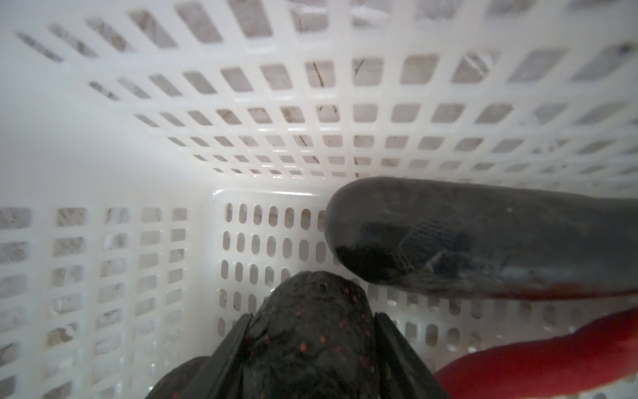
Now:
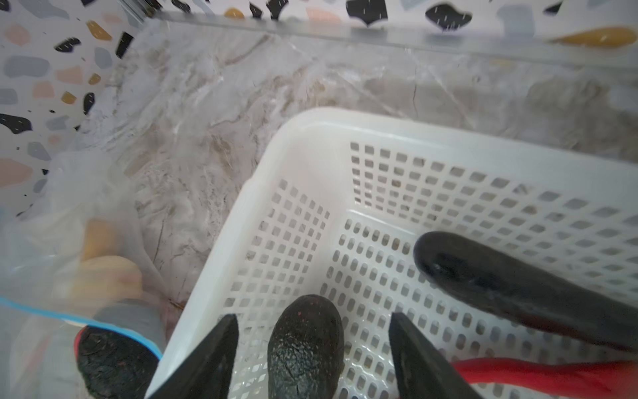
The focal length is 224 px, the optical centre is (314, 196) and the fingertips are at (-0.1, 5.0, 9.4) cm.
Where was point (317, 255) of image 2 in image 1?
[192, 284]
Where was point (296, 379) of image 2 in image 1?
out of view
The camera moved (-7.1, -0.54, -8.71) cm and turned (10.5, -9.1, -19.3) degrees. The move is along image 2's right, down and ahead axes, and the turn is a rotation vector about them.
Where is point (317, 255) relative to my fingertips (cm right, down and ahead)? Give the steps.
In image 1: (192, 284)
Lens distortion: small
Corrected for the turn = (192, 284) rotated by (-10.5, 9.1, 19.3) degrees = (199, 284)
Parallax in x = 199 - 317 = -118 px
Pixels from centre = 199 - 314 = -115 px
Depth = (focal length * move right - pixels from centre * move ahead) / parallax = (224 * (-7.1) - (-115) * (-8.71)) / (-118) = (-1590.4 - 1001.65) / (-118) = -2592.05 / (-118) = 22.0 cm
Right of the camera: about 0.3 cm
Down from the camera: about 5.4 cm
From the fingertips = (right, down, depth) - fingertips = (0.3, 5.4, 22.0) - (-0.1, 5.0, 9.4) = (0.4, 0.4, 12.6) cm
Would the fingertips close on that exact spot? no
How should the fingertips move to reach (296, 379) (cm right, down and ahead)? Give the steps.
In image 1: out of view, so can't triangulate
Depth by eye: about 15.4 cm
Right of the camera: about -1.3 cm
Down from the camera: about 11.8 cm
From the fingertips = (right, down, depth) - fingertips = (-1.3, 11.8, 15.4) - (-0.1, 5.0, 9.4) = (-1.2, 6.8, 6.0) cm
Would the fingertips close on that exact spot? no
